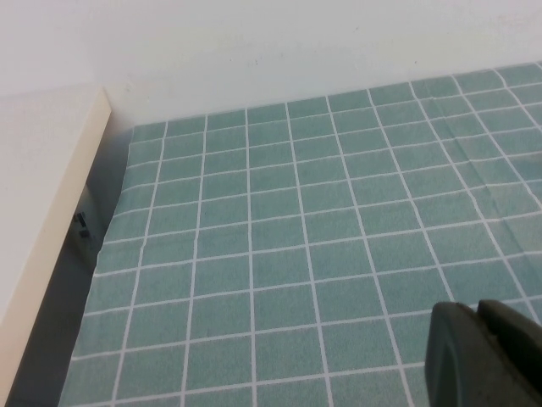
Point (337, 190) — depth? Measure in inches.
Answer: ~18.8 inches.
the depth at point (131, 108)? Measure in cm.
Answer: ~61.7 centimetres.
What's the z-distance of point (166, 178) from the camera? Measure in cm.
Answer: ~53.3 centimetres.
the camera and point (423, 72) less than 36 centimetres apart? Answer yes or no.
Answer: No.
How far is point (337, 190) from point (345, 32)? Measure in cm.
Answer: ~20.2 centimetres.
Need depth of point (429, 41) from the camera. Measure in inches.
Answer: ~23.0 inches.
